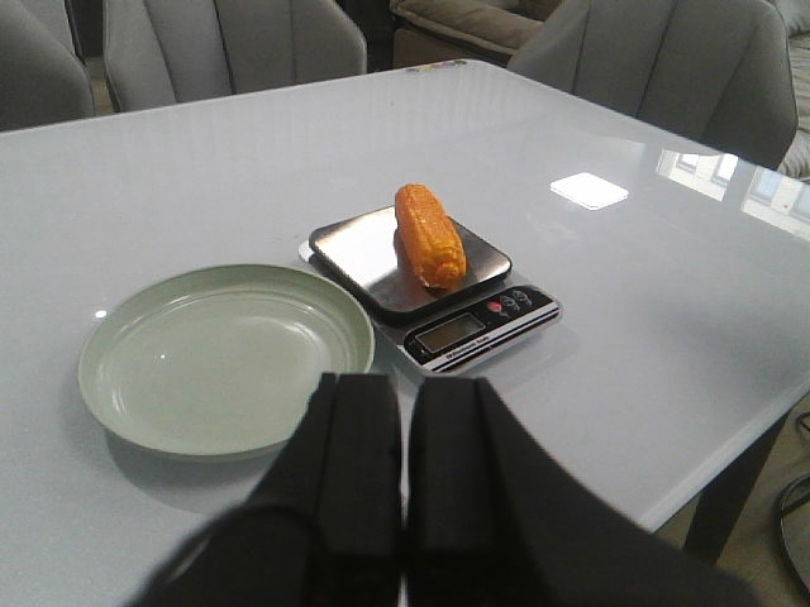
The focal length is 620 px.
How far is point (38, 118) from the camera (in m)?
0.992
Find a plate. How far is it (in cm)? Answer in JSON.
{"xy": [204, 367], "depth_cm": 45.5}
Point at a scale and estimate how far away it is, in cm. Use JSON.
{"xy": [446, 329], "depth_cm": 48.1}
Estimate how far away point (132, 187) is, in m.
0.692
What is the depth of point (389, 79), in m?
1.064
